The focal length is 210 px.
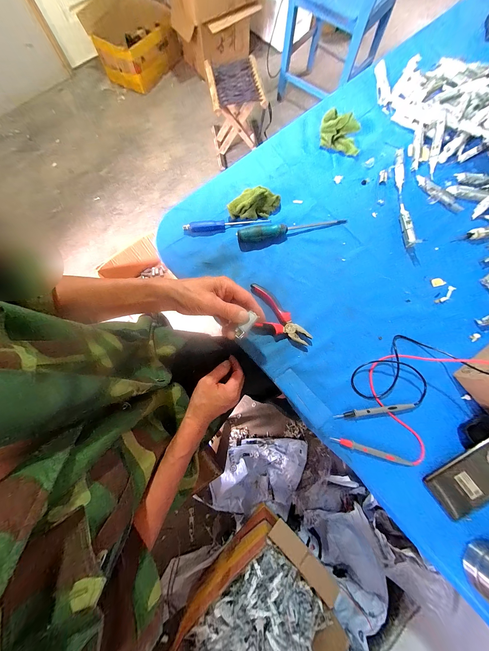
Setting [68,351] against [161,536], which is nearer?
[68,351]

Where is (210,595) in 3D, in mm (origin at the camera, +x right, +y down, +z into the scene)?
(-104, 827, 644)

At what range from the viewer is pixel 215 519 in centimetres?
87.7

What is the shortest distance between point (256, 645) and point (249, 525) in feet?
0.853

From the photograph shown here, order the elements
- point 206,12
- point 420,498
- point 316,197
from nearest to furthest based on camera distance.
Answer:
point 420,498
point 316,197
point 206,12

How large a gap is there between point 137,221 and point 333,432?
4.626 feet

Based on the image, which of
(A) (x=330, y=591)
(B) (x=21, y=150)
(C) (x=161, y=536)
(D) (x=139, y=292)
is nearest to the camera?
(D) (x=139, y=292)

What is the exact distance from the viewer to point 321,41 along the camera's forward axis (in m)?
1.362

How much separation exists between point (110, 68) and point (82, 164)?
2.171ft

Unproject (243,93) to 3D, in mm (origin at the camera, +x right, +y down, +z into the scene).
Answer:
(-4, -1155, 1049)

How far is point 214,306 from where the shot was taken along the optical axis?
31.5 cm

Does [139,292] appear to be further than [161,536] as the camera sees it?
No

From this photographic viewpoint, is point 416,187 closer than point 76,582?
No

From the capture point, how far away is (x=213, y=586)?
0.665 m

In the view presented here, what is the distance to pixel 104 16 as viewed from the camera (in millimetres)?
1365

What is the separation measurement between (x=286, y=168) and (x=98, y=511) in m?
0.687

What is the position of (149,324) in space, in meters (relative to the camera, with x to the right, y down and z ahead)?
(-0.213, -0.002, 0.471)

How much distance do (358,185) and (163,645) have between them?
1.651 meters

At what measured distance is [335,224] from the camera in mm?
480

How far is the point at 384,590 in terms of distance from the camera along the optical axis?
639 millimetres

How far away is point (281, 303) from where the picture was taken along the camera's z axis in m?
0.438

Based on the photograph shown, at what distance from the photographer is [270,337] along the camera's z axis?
1.384 ft

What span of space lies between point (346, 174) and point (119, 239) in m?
1.186
